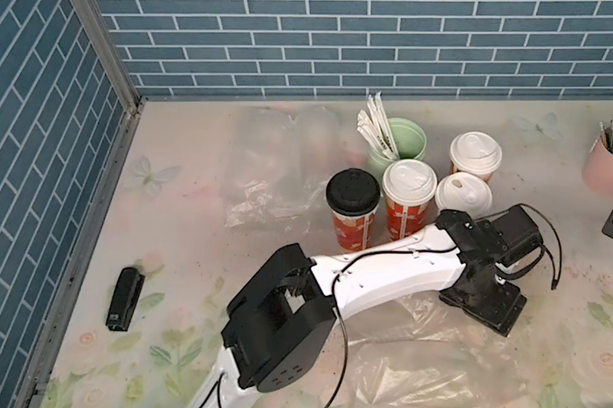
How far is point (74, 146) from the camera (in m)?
1.04
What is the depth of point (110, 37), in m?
1.12
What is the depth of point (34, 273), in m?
0.91
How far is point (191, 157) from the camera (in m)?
1.11
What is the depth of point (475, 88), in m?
1.26
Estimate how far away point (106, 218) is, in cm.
103.5
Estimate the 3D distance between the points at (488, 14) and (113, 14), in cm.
77.2
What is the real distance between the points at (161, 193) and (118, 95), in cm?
30.3
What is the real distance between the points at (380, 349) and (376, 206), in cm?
23.1
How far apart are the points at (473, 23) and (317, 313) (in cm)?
79.6
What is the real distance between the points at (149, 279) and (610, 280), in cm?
82.3
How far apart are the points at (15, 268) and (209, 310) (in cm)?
31.5
